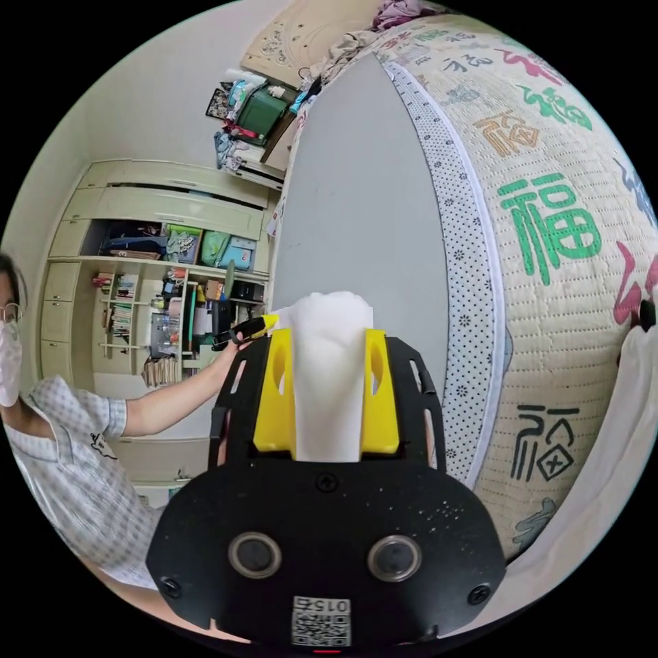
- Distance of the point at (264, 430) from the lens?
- 64 millimeters
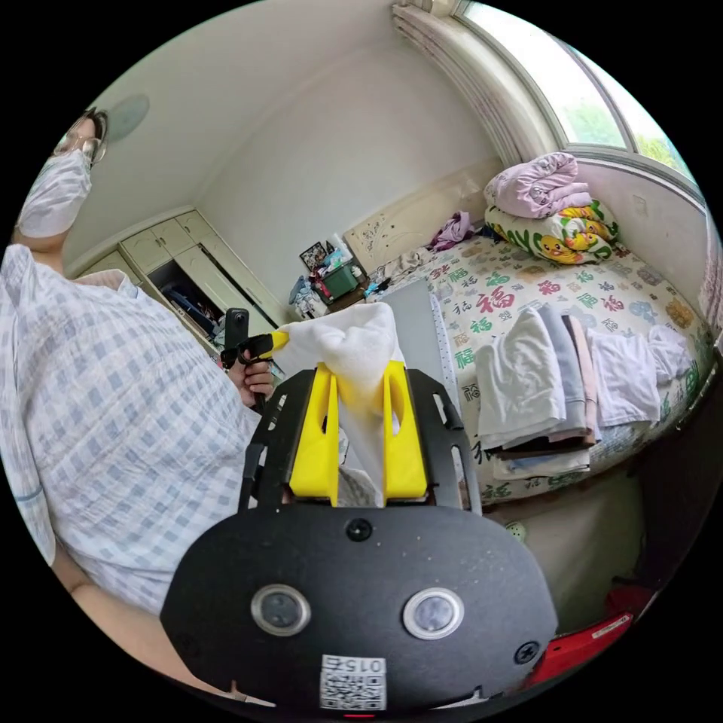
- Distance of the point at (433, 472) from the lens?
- 63 millimeters
